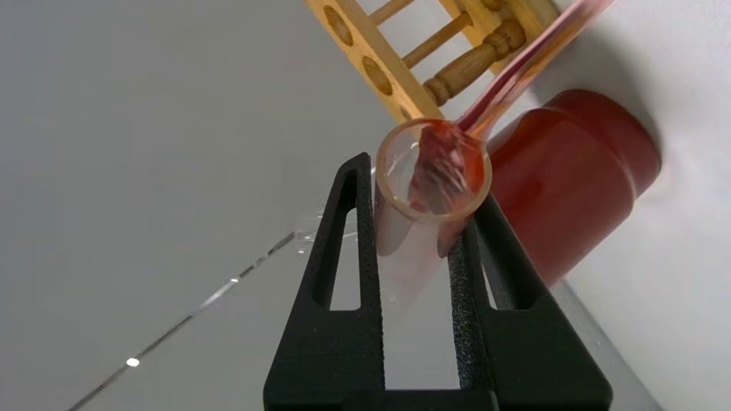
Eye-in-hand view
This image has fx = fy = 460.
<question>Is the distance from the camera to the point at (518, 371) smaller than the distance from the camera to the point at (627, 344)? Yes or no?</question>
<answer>yes</answer>
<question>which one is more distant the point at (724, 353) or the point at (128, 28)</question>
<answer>the point at (128, 28)</answer>
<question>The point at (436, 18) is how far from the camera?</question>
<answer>12.5 inches</answer>
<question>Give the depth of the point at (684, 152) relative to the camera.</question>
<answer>8.3 inches</answer>
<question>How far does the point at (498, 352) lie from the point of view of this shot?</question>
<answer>2.9 inches</answer>
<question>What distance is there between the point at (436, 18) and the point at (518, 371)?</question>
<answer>11.6 inches</answer>
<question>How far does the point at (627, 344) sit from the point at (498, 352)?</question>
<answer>17.7 inches</answer>
